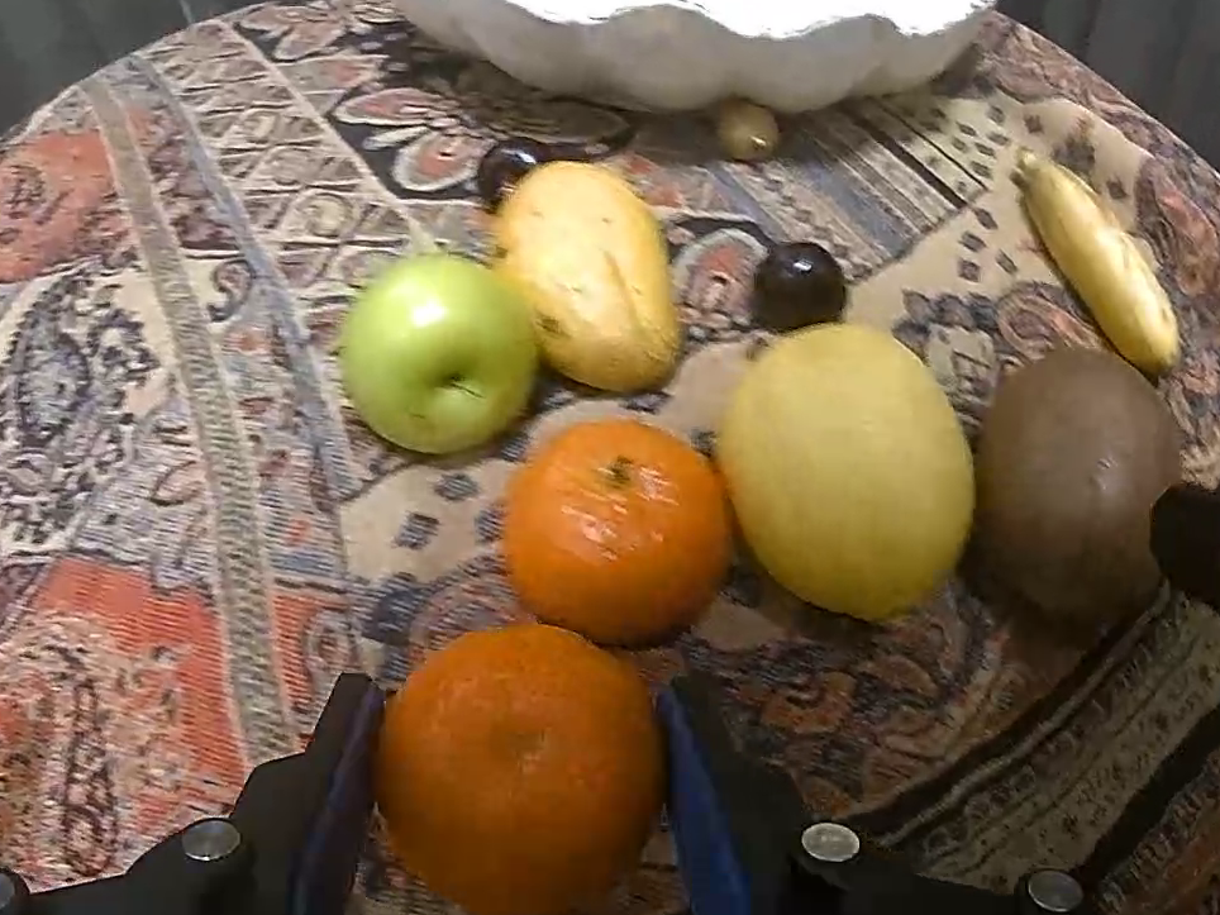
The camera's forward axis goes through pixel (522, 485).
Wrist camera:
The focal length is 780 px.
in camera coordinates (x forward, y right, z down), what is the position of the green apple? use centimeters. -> (17.1, -1.8, -3.6)
